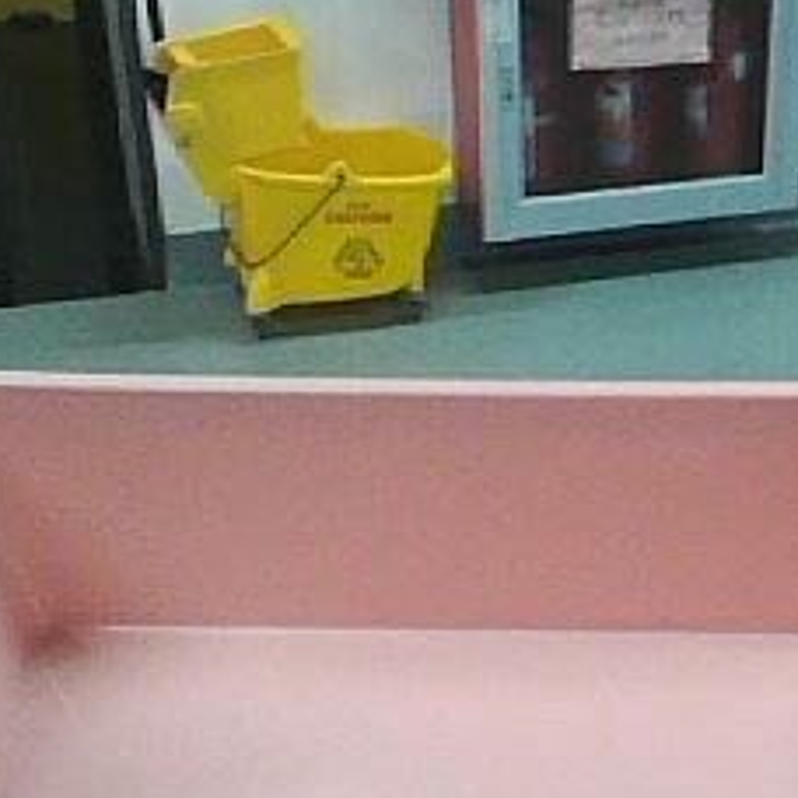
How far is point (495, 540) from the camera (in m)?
0.460
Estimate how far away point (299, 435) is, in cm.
42.4
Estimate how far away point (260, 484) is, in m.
0.438
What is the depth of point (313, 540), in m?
0.456
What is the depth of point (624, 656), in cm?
48.5
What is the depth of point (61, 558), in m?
0.461
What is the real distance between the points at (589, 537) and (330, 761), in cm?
9.1
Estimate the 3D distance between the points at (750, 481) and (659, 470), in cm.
2.4
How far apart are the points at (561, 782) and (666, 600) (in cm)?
5.9
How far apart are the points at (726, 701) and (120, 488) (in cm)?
17.1
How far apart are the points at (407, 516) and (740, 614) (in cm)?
9.9
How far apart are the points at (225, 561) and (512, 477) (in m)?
0.085
